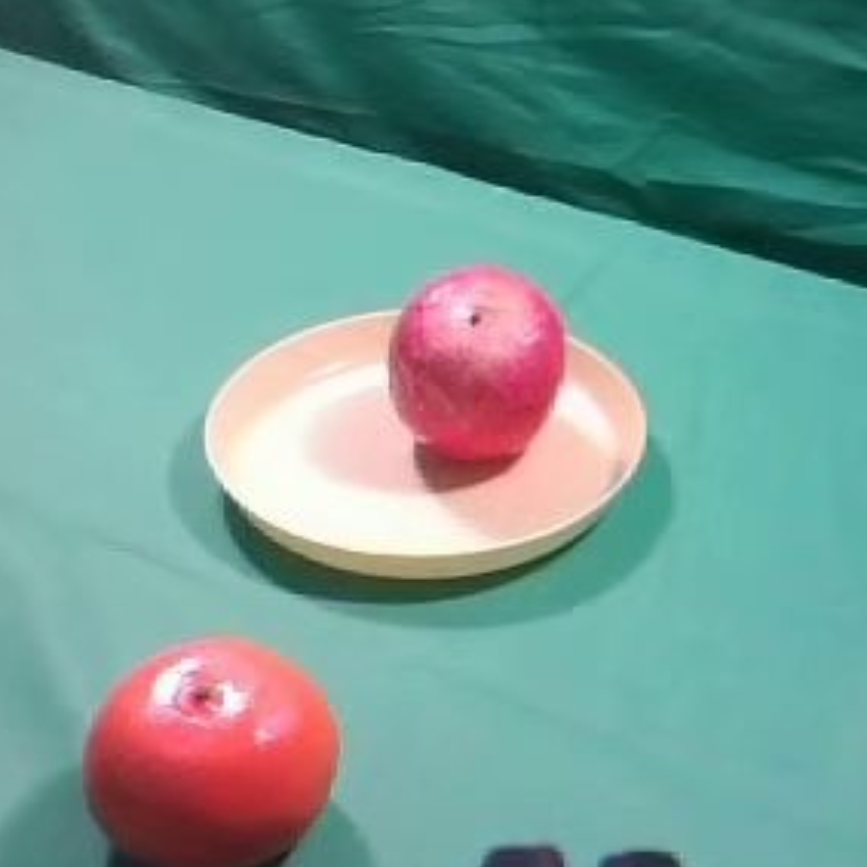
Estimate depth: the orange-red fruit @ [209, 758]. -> about 45.1 centimeters
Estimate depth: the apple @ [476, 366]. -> about 61.4 centimeters
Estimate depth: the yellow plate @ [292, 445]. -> about 66.3 centimeters
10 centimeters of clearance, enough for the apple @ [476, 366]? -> yes
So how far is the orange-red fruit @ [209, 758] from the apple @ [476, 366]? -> about 21.9 centimeters
